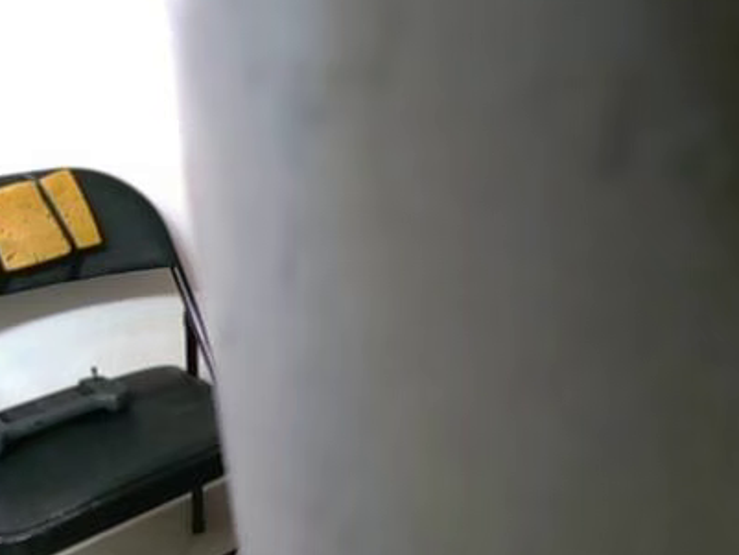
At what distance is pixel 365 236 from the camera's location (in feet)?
0.248

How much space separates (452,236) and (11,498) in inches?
36.48

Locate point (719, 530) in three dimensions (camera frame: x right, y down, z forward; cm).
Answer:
(3.6, 2.6, 7.5)

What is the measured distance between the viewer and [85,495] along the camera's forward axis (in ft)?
2.838

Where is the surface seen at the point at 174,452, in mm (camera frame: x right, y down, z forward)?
(-229, 207, 916)

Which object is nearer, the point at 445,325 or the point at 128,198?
the point at 445,325

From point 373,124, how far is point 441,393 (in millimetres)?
29

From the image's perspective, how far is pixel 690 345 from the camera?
7.1cm

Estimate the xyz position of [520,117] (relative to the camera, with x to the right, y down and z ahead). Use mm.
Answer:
(15, -15, 71)

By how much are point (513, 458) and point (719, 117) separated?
4.0cm

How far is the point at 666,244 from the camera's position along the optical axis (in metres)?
0.069

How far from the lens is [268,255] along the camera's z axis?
0.247 feet

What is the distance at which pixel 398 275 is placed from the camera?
0.077 meters

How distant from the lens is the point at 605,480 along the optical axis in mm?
76

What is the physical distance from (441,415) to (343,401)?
0.036ft

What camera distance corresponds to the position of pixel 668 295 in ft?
0.230

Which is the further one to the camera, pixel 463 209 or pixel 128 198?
pixel 128 198

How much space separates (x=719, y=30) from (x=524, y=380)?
0.125 feet

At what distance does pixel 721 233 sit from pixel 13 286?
1.103 m

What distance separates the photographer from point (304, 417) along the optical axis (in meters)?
0.083

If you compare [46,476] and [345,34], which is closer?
[345,34]
